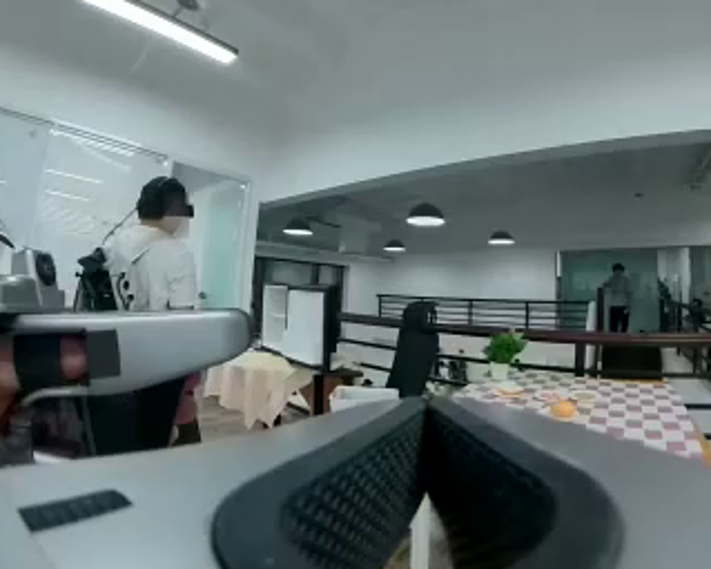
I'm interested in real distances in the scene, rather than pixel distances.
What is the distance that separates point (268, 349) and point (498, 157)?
199.1cm

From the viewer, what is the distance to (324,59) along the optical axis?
3289 millimetres

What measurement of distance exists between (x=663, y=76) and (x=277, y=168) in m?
3.747

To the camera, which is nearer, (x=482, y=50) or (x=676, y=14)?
(x=676, y=14)

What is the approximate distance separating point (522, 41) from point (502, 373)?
7.511 ft

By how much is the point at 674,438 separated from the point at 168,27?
337.8cm

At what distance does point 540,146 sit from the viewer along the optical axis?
5.822 feet

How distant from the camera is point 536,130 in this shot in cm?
179.6

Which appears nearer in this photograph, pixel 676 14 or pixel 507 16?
pixel 676 14

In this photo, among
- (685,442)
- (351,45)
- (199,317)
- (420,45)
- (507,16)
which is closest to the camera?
(199,317)

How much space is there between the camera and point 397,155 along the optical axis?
2.589 meters

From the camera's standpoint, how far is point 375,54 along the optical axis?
284.1 cm

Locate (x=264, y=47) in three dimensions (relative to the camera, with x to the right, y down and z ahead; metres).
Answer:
(-1.078, -2.455, 3.090)

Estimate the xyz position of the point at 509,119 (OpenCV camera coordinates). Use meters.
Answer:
(1.013, -1.112, 1.926)

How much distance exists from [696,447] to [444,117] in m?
2.476

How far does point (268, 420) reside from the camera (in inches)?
74.36

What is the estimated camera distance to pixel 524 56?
183.5cm

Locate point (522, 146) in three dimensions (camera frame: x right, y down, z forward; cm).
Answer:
(106.0, -88.6, 185.9)

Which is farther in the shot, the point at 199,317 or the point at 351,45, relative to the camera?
the point at 351,45

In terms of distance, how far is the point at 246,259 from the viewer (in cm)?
381.1

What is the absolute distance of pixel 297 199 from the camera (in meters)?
3.613

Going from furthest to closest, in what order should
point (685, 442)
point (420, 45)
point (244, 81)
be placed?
1. point (244, 81)
2. point (420, 45)
3. point (685, 442)

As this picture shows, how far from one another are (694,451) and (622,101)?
188.3 centimetres
